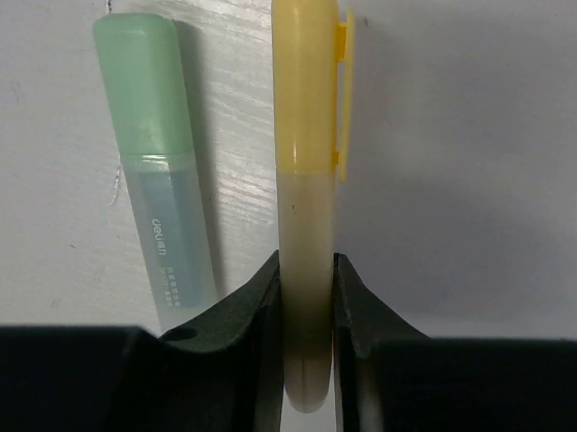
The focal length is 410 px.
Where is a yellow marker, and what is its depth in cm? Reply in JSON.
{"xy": [311, 38], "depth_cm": 8.5}
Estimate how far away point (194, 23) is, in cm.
12.5
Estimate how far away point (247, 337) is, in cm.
7.2
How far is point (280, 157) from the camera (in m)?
0.096
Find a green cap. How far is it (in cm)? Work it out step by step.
Position in the image: (137, 43)
Endpoints: (131, 14), (155, 155)
Apparent span = √((155 - 131)² + (155 - 14)²) = 143 px
Actual span ≈ 4.0 cm
Depth = focal length × actual span / apparent span = 410 × 4.0 / 143 = 11.5 cm
